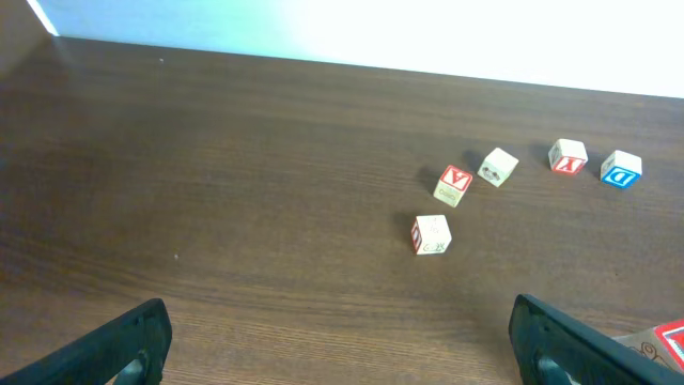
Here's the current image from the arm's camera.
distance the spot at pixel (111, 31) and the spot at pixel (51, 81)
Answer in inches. Roughly 5.2 inches.
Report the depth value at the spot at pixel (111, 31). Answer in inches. Roughly 22.9 inches.
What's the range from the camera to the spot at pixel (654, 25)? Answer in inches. Roughly 19.0 inches.
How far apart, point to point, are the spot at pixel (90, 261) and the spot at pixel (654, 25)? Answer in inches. Roughly 30.3 inches.
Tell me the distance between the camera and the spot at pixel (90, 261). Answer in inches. Roughly 13.7 inches.
